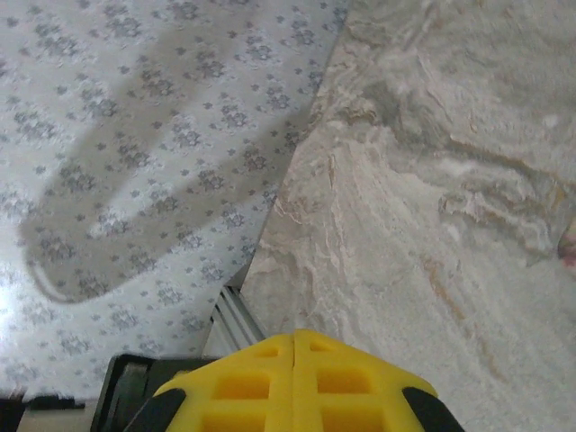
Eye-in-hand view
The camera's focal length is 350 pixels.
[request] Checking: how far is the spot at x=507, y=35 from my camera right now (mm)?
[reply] 322
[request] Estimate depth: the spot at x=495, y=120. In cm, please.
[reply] 31
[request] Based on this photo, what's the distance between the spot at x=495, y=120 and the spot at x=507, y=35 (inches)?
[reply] 3
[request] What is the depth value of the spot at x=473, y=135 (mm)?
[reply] 328
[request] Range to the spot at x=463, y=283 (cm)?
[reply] 30
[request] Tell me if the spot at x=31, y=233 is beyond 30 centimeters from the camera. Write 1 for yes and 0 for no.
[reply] 1
